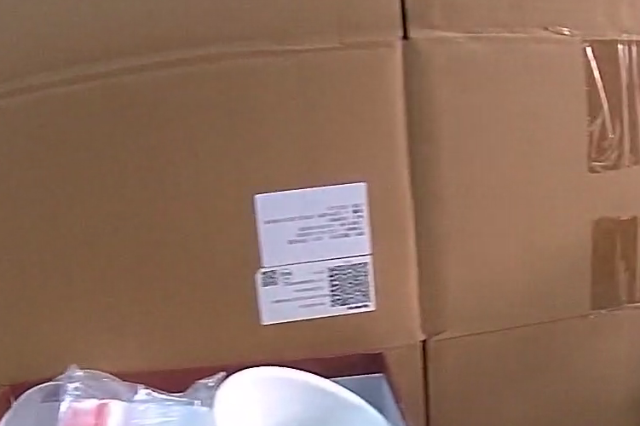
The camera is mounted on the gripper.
the depth at the white shipping label seen at (304, 291)?
(A) 18.7 centimetres
(B) 189.5 centimetres
(C) 87.6 centimetres
(D) 40.5 centimetres
Answer: D
Tell me the width of the white shipping label seen at (304, 291) in the real world.
(A) 3.7 centimetres
(B) 7.9 centimetres
(C) 17.2 centimetres
Answer: A
From end to end, how long is the white shipping label seen at (304, 291)?
(A) 1.6 centimetres
(B) 7.7 centimetres
(C) 2.6 centimetres
(D) 4.5 centimetres
Answer: B
